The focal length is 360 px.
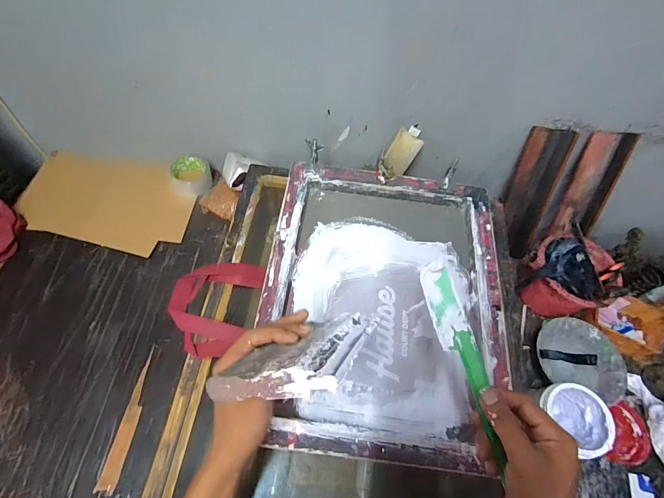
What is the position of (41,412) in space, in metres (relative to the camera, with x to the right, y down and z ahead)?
(-0.493, 0.278, 0.617)

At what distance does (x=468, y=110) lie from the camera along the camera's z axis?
0.78 meters

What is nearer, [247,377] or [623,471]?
[247,377]

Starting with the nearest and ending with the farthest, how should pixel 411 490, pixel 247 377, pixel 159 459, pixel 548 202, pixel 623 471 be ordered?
pixel 247 377 → pixel 159 459 → pixel 411 490 → pixel 623 471 → pixel 548 202

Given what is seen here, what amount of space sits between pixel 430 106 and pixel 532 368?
57.5 centimetres

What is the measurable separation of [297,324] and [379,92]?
0.60 m

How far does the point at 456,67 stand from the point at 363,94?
198 millimetres

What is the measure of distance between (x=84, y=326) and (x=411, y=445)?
2.071ft

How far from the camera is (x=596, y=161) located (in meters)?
0.71

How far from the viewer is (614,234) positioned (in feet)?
3.18

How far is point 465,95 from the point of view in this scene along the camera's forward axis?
771 millimetres

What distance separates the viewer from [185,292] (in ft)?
1.94

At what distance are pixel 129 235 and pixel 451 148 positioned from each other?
73.8 cm

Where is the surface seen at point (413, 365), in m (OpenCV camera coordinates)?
(0.122, 0.173, 0.541)

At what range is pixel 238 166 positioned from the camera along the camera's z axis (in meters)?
0.77

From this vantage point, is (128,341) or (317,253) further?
(128,341)

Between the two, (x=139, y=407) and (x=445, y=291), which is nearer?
(x=445, y=291)

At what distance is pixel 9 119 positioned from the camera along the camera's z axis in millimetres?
849

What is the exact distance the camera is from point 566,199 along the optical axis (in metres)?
0.76

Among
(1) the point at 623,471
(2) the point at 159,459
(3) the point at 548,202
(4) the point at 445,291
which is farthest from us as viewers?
(3) the point at 548,202

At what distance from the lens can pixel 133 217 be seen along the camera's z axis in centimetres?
81.5

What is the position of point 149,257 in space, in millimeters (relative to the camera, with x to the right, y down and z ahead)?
(-387, 18, 770)

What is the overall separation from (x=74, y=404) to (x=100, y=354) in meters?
0.09
